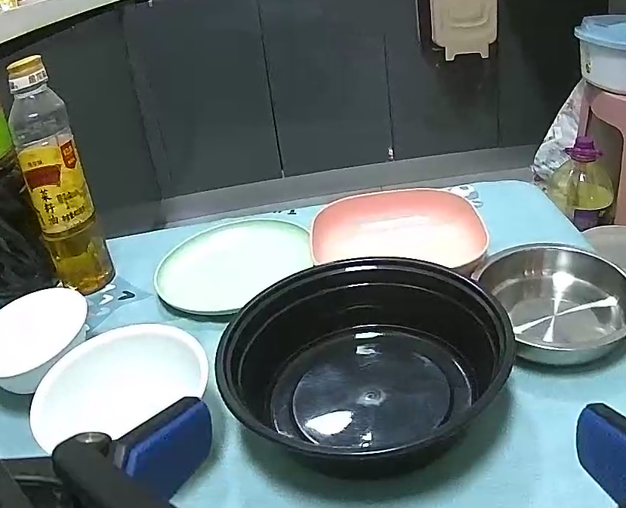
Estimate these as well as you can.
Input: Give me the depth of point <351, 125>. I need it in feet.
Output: 5
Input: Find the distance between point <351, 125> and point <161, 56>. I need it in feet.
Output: 2
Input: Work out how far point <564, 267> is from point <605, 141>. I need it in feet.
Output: 3
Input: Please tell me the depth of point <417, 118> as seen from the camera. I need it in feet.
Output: 5
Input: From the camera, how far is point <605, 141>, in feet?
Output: 4
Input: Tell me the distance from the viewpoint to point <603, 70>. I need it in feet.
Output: 3
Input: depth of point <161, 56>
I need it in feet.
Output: 5
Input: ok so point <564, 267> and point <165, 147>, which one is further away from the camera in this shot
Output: point <165, 147>
